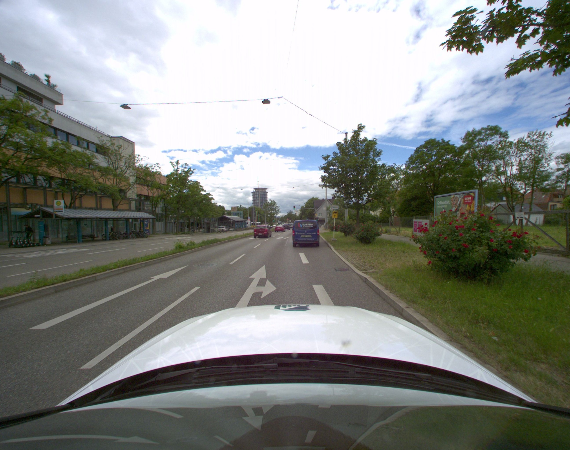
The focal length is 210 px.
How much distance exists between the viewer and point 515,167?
3536cm

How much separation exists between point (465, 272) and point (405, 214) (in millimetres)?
41376

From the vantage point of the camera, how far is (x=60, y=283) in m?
5.03

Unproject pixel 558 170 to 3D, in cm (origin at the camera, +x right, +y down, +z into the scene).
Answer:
(3332, -649, 2639)

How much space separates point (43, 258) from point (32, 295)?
1124 centimetres

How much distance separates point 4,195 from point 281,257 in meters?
33.9

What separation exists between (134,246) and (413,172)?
45097 mm

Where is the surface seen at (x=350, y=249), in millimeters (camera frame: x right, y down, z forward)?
(3454, 1422, 12010)

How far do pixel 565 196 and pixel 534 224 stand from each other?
5.17ft

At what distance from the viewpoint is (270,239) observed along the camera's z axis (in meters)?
21.7

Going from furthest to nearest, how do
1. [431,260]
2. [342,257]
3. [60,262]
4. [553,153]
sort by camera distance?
1. [553,153]
2. [60,262]
3. [342,257]
4. [431,260]

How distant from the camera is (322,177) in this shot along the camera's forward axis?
17449mm

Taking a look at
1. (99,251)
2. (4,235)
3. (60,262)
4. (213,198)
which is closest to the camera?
(60,262)

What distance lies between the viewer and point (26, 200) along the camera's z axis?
25.1 meters

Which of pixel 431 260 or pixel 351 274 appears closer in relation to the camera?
pixel 431 260

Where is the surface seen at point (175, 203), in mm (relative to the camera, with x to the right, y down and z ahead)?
(-24003, -4249, 45110)

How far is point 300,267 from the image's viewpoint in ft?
24.8

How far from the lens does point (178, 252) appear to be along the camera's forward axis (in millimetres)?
10641

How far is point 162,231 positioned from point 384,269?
56056mm

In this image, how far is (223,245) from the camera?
15.7 m

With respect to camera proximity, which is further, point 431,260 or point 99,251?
point 99,251

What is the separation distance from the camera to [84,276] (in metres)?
5.63
